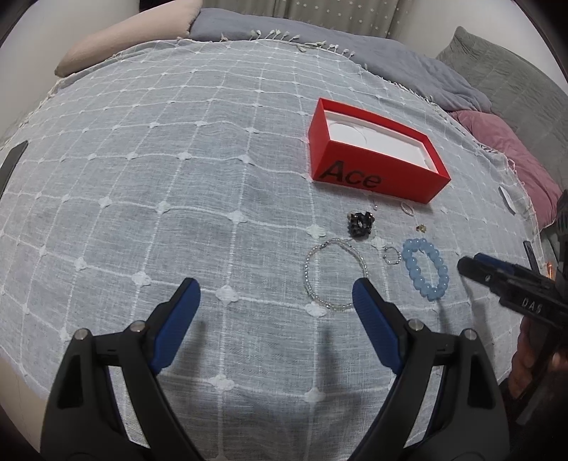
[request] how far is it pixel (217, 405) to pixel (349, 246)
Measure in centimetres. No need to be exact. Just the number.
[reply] 17
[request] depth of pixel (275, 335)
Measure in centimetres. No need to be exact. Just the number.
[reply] 14
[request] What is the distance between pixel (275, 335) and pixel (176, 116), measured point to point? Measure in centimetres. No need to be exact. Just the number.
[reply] 30
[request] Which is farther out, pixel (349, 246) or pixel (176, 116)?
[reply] pixel (176, 116)
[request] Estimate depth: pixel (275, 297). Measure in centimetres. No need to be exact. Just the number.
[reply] 16
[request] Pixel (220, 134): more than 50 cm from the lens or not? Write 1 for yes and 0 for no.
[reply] 0
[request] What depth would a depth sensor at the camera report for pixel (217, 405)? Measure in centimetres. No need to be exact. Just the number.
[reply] 11
